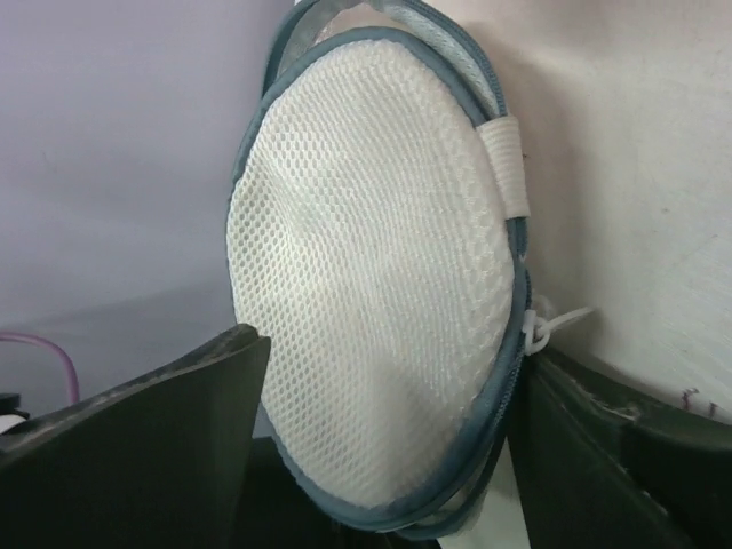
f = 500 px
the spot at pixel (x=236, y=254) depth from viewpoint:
22.4 centimeters
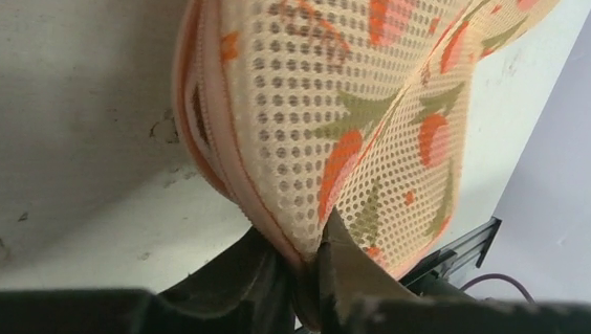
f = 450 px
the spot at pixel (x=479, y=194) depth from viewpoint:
55.4 centimeters
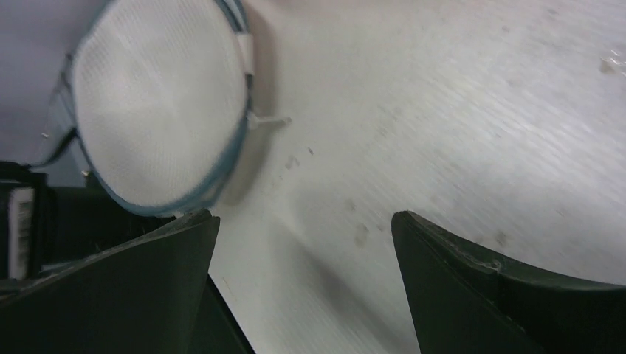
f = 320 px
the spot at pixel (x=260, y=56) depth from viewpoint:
21.7 centimeters
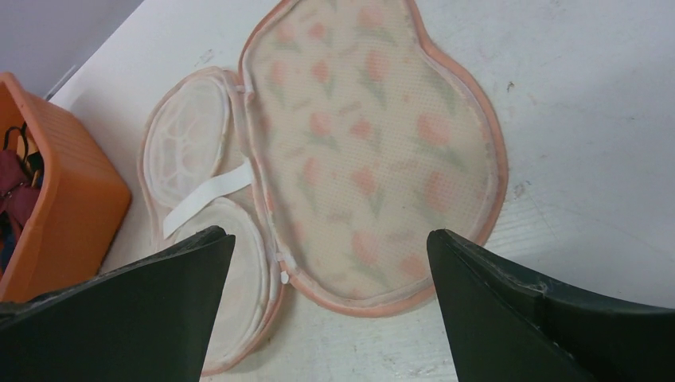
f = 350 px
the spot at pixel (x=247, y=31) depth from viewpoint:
39.2 centimeters
